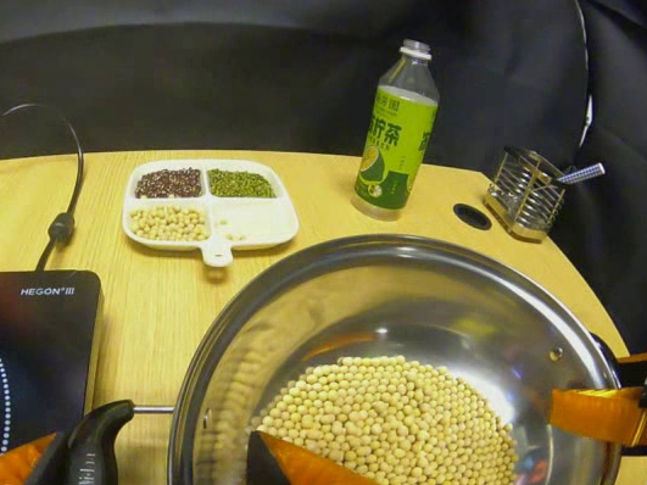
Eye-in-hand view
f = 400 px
### Is the distance from the camera to the point at (239, 219) smaller than the distance from the camera to the point at (458, 407)? Return a boolean.
false

### Looking at this photo, is the point at (335, 363) or the point at (53, 4) farther from where the picture was taken?
the point at (53, 4)

### please estimate depth for the point at (305, 260)
~7.9 inches

### Depth of the point at (263, 173) from the viewer?
~15.7 inches

### How far does the point at (349, 180) lie from the point of view of this shot?
~17.6 inches

